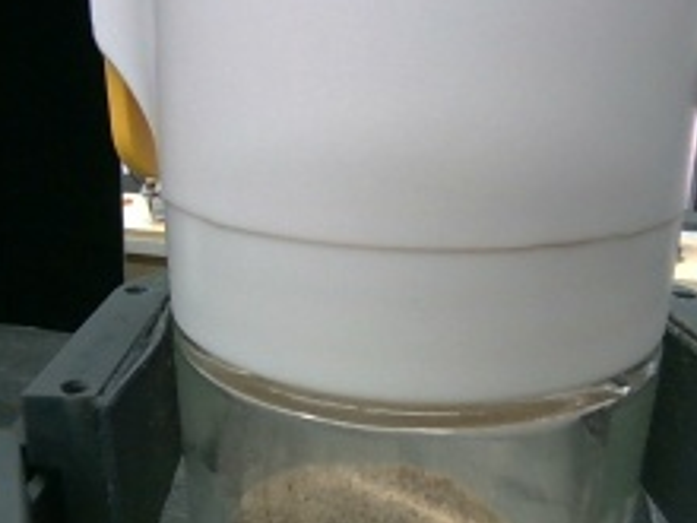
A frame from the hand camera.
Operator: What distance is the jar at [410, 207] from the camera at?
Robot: around 6.0 centimetres
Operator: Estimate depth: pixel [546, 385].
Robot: around 6.7 centimetres
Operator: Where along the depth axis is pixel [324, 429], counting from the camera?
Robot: around 6.7 centimetres
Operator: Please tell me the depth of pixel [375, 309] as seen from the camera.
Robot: around 6.3 centimetres
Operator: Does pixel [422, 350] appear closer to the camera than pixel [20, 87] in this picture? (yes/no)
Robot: yes
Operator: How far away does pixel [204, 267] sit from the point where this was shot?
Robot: around 7.0 centimetres
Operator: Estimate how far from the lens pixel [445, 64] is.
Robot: around 5.6 centimetres
